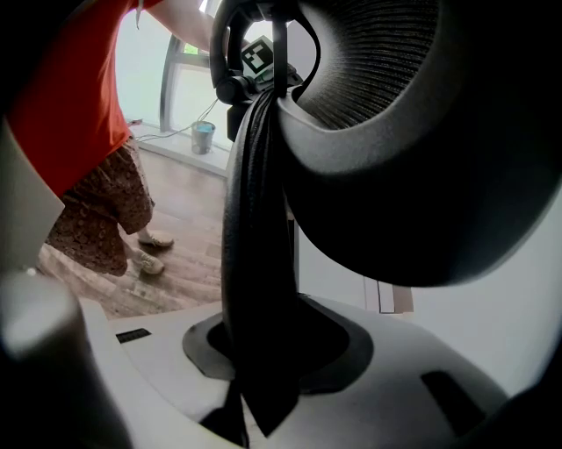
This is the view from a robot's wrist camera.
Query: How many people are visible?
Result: There is one person, partly in view.
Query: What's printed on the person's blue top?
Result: The top is red, not blue.
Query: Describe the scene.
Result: A black strip of material hangs from a dark gripper in front of a white surface with a dark recess. On the left, a person in a red top and patterned brown bottoms stands on a wood-look floor. A small bucket sits by bright windows in the background.
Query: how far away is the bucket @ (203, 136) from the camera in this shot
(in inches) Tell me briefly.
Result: The bucket @ (203, 136) lies at roughly 40.2 in from the camera.
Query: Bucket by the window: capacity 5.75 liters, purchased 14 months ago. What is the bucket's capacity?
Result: 5.75 liters
